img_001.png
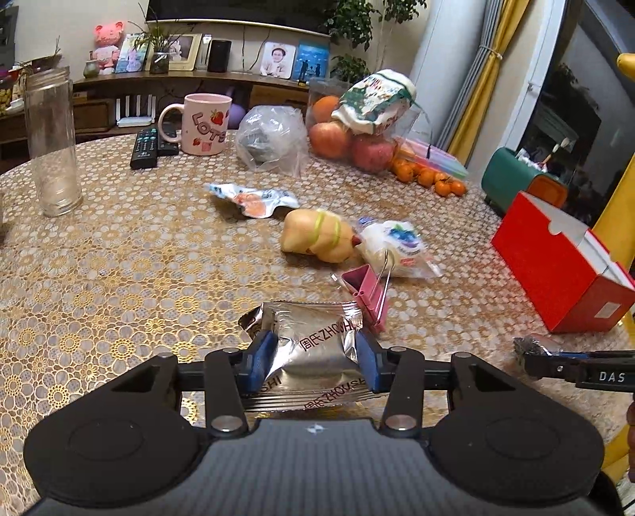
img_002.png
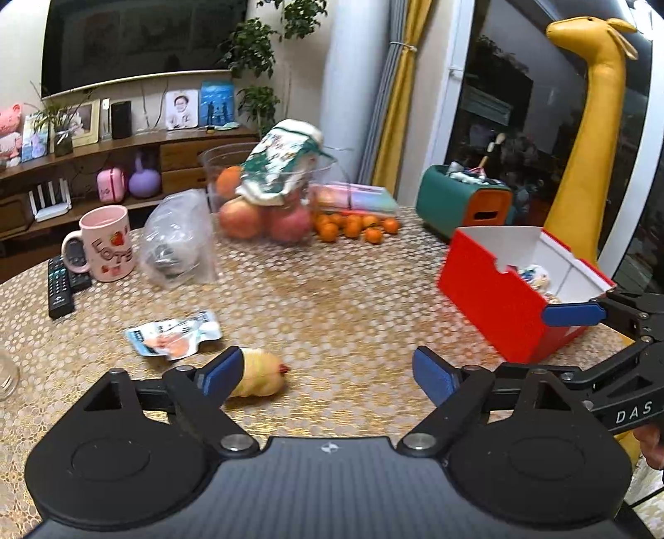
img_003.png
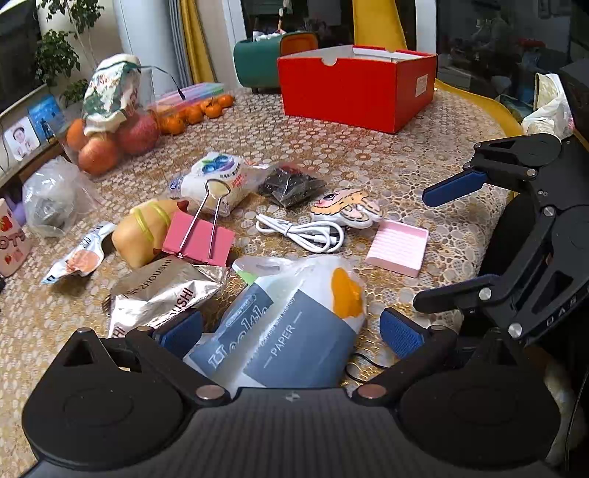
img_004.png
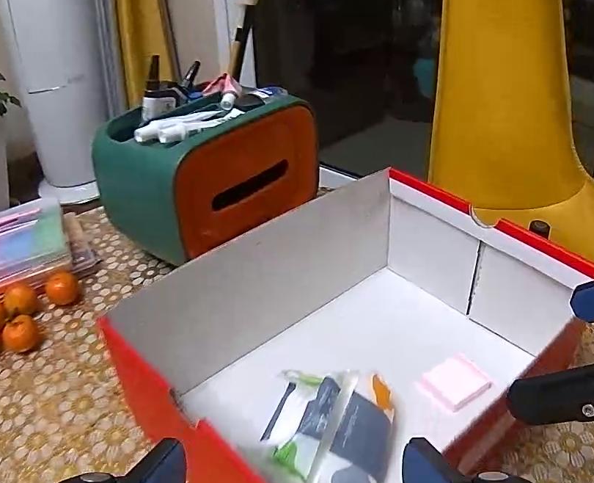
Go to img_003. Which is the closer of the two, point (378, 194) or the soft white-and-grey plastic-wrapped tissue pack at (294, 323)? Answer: soft white-and-grey plastic-wrapped tissue pack at (294, 323)
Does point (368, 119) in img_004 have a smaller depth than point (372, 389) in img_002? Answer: no
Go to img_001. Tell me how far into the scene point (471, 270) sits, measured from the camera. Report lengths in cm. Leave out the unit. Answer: 37.0
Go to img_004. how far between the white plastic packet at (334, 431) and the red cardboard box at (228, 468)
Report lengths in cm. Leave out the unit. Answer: 8.7
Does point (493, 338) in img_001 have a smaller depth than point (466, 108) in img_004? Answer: yes
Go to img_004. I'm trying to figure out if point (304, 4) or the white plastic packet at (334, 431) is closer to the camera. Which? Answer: white plastic packet at (334, 431)
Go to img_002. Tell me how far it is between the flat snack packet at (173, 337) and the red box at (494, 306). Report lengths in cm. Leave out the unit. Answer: 40.9
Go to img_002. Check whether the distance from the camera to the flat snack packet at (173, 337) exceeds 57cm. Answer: no
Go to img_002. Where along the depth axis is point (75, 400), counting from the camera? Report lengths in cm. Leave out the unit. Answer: 23.1
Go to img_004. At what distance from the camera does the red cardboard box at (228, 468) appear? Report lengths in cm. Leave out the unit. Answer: 25.0
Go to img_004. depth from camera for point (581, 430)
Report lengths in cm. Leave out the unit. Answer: 35.8
